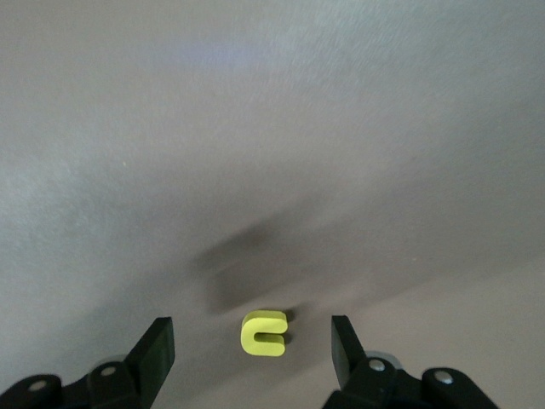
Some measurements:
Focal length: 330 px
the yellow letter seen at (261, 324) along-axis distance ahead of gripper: 0.8 centimeters.
